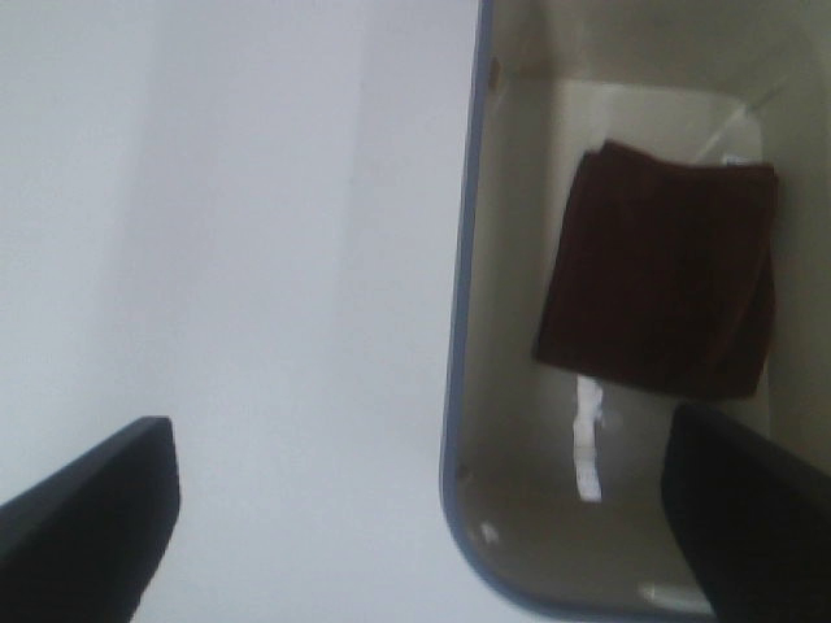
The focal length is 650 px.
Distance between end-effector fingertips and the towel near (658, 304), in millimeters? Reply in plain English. Straight-line range from the fingertips to the towel near (658, 304): 377 mm.
